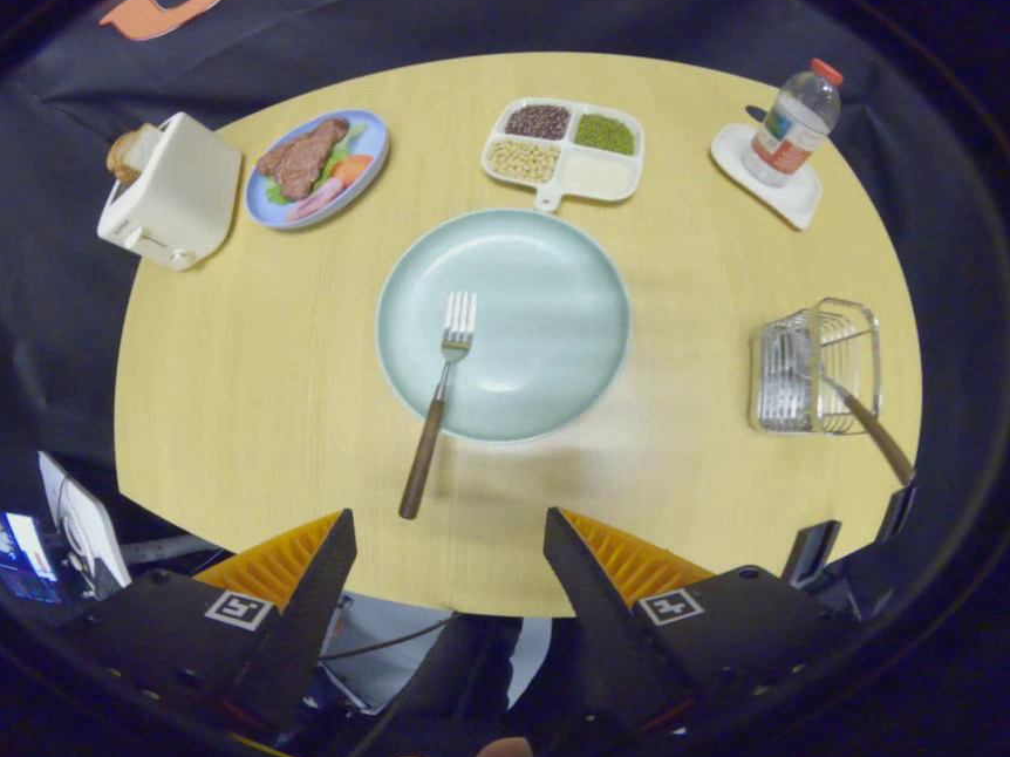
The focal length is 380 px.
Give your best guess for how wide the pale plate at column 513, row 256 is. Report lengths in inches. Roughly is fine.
Best guess: 8 in.
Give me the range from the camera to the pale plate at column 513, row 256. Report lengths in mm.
It's about 315 mm away.
